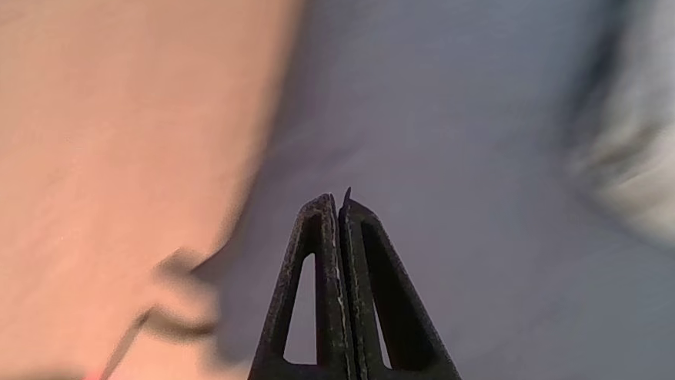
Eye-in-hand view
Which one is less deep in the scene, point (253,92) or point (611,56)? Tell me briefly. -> Point (611,56) is the nearer one.
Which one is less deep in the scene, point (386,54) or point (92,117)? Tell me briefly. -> Point (386,54) is the nearer one.
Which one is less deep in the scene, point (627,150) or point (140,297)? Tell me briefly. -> Point (627,150) is the nearer one.
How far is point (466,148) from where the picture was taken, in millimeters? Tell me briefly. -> 431 mm, roughly.
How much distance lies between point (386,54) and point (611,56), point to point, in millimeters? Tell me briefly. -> Best guess: 190 mm.
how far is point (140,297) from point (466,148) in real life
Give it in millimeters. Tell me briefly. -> approx 842 mm
